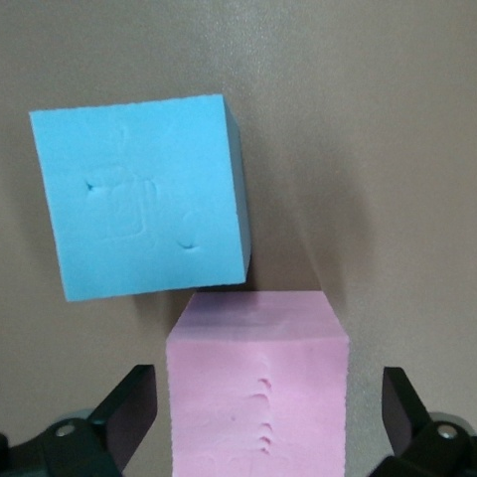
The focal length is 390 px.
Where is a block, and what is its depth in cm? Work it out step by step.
Location: (143, 178)
Edge pixels: (132, 104), (152, 290)
Size in the image = √((152 - 132)² + (290 - 104)²) = 187 px
Actual size ≈ 5.9 cm
Distance from the camera = focal length · actual size / size in the image = 390 · 5.9 / 187 = 12.3 cm
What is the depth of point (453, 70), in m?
0.182
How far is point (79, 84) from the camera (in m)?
0.171
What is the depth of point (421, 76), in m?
0.182
